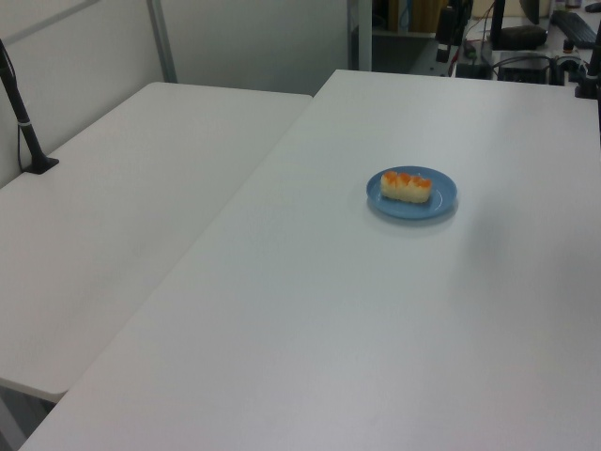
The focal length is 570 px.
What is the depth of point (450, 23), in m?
0.993
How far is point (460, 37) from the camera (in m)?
1.111
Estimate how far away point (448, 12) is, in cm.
98.7
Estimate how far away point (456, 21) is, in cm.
102.9
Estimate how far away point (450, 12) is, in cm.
98.6
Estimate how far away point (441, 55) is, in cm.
104.9
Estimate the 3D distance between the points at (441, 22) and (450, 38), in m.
0.034
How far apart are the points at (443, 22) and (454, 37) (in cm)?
13.1
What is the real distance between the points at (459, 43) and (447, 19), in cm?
13.9
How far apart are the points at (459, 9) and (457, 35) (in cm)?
10.3
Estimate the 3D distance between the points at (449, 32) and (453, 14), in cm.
3.0
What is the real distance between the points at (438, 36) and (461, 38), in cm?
12.5
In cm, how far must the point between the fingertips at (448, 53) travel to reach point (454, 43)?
4.4
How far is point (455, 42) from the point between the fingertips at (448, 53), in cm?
4.4
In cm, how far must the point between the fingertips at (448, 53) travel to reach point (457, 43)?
4.4
